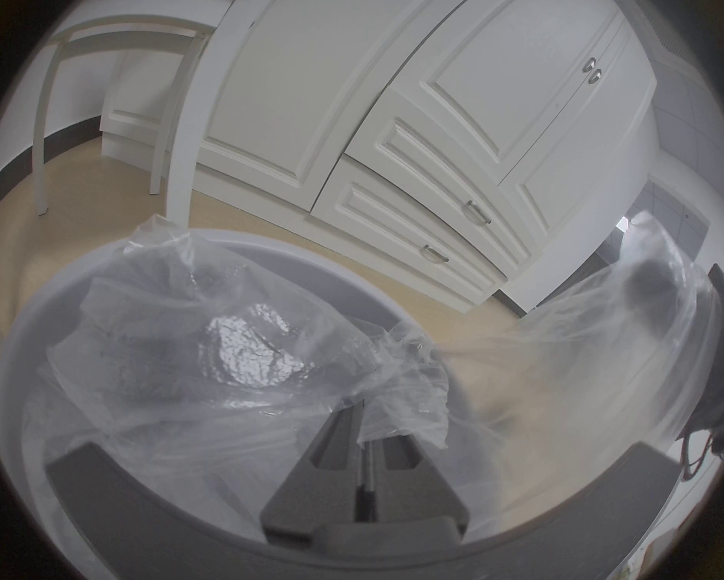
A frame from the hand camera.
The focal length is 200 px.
What's the depth of the spot at pixel (245, 212) in this frame? Give it in inches. Round it. ~19 inches
Depth of the spot at pixel (465, 301) from the viewer? Give it in inches. Round it. ~32 inches
Check: the spot at pixel (500, 278) nearer than 67 inches to camera? Return a boolean. True
